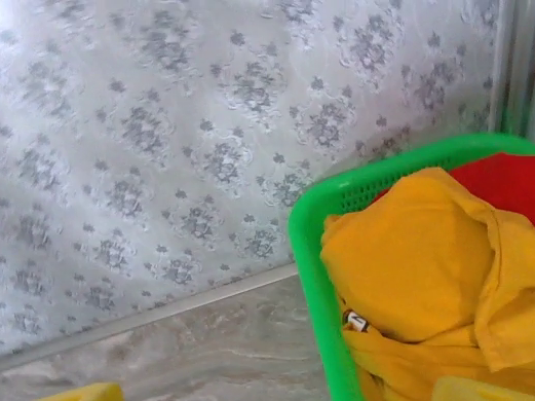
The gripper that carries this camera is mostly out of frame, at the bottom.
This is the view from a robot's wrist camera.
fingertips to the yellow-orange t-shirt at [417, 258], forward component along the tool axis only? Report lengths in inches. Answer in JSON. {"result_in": 8.8}
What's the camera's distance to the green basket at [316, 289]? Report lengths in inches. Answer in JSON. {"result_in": 14.2}
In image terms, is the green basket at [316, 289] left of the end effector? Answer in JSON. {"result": false}
